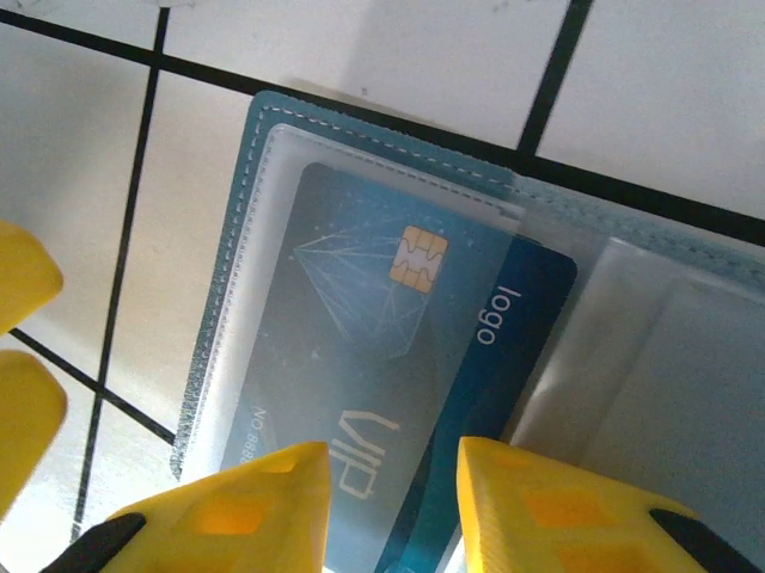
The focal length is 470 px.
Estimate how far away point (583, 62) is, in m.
0.08
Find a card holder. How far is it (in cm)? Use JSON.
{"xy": [580, 287], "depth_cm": 7.8}
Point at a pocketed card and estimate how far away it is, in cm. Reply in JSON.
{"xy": [410, 313], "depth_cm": 9.1}
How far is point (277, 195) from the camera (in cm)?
10.2
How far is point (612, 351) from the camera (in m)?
0.08
